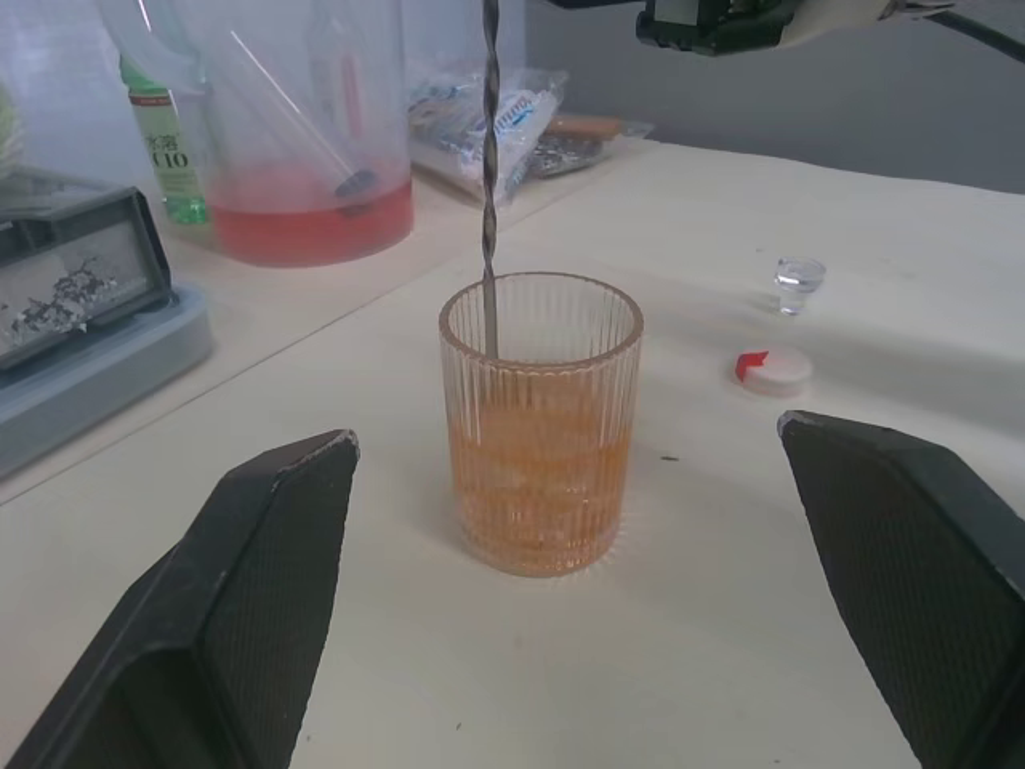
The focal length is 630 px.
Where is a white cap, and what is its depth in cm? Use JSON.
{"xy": [777, 372], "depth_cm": 32.4}
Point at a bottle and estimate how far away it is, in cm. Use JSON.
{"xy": [151, 100], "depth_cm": 47.4}
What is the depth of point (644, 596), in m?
0.22
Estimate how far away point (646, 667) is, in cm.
19.4
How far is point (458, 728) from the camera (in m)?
0.18
